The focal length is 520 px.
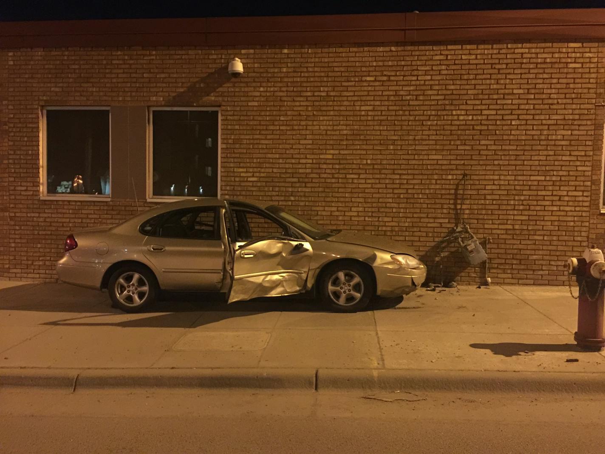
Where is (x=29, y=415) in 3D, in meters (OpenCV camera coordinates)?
(-2.36, 1.63, 4.46)

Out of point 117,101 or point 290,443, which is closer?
point 290,443

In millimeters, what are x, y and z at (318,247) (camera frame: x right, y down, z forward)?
(224, 277, 7074)

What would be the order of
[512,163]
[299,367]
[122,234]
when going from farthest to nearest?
[512,163] > [122,234] > [299,367]

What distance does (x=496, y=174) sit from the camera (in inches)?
341

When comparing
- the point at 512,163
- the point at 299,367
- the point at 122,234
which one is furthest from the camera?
the point at 512,163

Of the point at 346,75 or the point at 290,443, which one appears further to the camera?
the point at 346,75

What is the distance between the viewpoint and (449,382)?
16.1ft

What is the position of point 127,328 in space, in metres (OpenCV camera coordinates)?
(-2.24, 1.30, 6.61)

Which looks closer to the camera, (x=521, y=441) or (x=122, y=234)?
(x=521, y=441)

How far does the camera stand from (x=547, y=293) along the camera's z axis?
26.9 ft

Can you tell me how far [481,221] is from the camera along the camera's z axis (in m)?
8.73

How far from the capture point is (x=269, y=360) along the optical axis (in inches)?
211

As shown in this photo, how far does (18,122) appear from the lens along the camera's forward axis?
949cm

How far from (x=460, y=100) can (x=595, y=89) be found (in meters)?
2.14

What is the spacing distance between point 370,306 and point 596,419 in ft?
11.6

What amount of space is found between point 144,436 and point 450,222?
6.27 m

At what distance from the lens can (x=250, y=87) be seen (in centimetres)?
903

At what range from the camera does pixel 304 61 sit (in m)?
8.90

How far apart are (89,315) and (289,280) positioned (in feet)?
9.44

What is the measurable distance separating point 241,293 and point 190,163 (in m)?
3.57

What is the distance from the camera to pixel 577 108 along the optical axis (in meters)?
8.44

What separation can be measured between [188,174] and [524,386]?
21.9 feet
